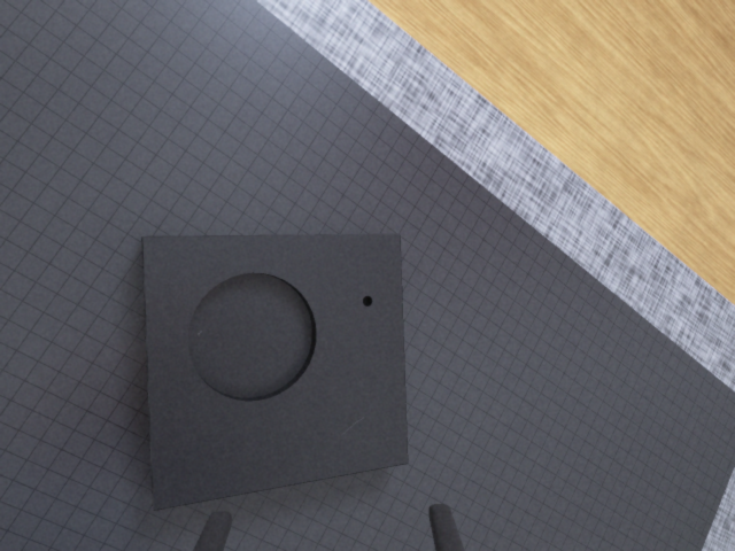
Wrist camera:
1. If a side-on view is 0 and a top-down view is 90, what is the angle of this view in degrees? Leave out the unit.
68
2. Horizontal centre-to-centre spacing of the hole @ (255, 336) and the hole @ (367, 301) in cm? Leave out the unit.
5
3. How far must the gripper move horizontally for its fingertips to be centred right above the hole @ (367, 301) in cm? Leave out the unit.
7
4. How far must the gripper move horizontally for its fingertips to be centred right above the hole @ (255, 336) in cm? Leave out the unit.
5
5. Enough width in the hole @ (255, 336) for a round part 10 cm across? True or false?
false
